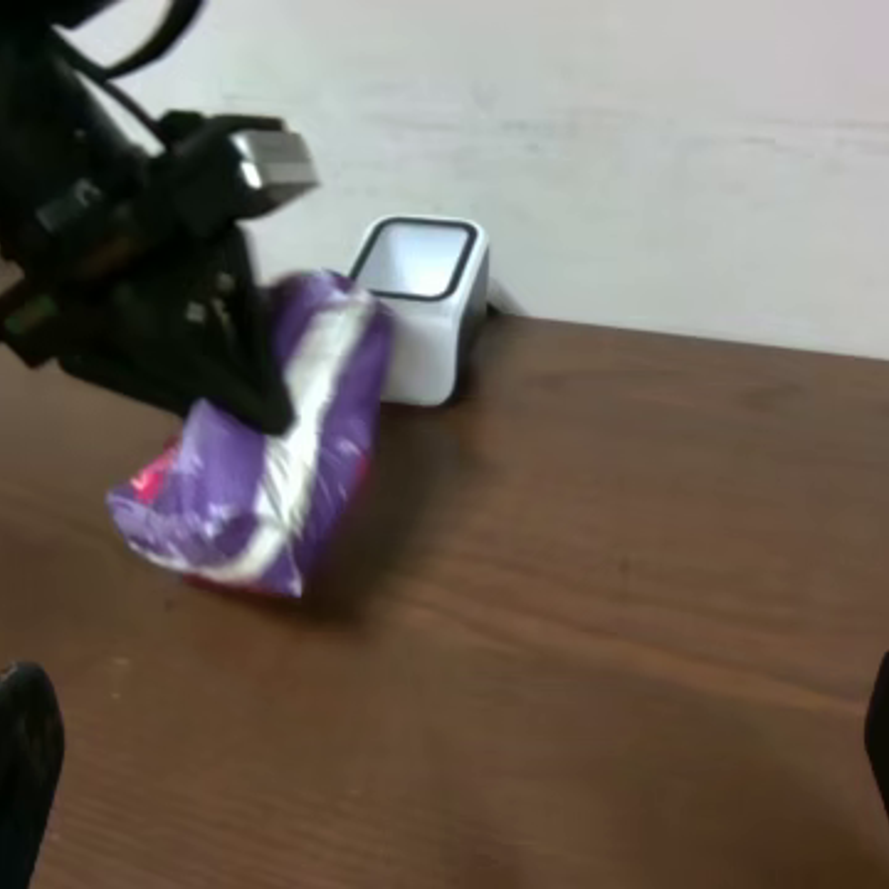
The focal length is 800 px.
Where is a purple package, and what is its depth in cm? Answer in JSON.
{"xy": [225, 509], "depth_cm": 30.0}
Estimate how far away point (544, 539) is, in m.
0.389
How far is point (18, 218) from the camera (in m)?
0.247
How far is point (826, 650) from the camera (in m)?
0.326
